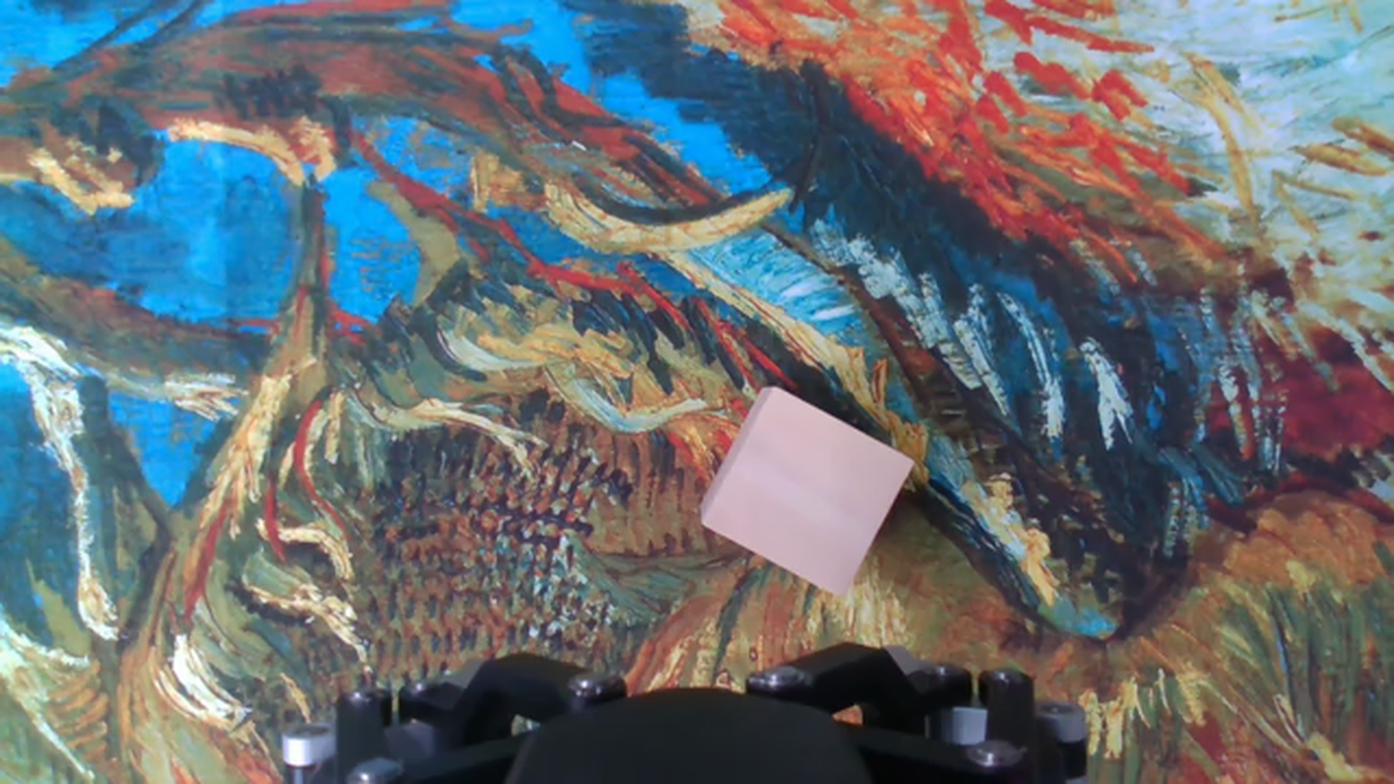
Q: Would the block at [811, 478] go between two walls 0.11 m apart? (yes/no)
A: Yes.
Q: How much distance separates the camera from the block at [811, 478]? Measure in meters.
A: 0.361 m.
